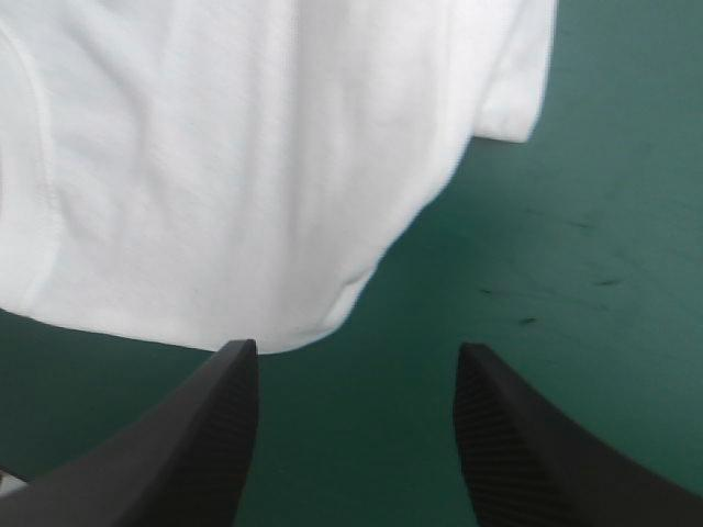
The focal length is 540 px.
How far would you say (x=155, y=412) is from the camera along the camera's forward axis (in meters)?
0.09

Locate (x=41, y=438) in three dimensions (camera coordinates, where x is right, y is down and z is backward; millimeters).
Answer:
(-141, 92, -250)

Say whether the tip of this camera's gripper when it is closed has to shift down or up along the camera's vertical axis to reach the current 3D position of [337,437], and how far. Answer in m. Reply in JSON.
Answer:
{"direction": "down", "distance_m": 0.052}

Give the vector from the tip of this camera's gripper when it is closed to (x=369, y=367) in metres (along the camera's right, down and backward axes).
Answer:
(0.006, 0.020, -0.098)

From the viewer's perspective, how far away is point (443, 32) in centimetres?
18.0

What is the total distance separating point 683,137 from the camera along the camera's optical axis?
188 mm

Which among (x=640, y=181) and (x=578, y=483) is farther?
(x=640, y=181)

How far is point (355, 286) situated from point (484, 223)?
0.178 ft

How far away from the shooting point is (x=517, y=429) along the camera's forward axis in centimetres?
8.4

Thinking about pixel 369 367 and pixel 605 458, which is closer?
pixel 605 458

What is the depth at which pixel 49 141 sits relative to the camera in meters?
0.21

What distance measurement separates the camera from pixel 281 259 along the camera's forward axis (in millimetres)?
212

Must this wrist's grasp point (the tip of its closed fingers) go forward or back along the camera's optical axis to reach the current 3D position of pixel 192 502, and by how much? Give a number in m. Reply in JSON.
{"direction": "back", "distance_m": 0.043}

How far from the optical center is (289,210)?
0.21 meters

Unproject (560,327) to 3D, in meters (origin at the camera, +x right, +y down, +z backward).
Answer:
(0.079, 0.034, -0.206)

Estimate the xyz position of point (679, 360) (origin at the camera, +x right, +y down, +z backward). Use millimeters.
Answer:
(122, 46, -203)

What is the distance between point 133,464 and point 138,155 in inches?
6.36

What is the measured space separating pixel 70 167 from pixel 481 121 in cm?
15.9

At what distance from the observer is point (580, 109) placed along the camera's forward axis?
0.19 m

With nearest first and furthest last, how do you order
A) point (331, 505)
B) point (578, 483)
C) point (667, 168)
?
point (578, 483) → point (667, 168) → point (331, 505)

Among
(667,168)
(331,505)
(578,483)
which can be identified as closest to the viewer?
(578,483)

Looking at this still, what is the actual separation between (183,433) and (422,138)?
5.45 inches

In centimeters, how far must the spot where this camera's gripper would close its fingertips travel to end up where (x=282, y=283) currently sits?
9.6

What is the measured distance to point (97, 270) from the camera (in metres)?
0.22

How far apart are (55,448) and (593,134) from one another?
0.26 m

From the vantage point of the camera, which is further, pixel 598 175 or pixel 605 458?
pixel 598 175

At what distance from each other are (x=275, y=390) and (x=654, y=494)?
179 mm
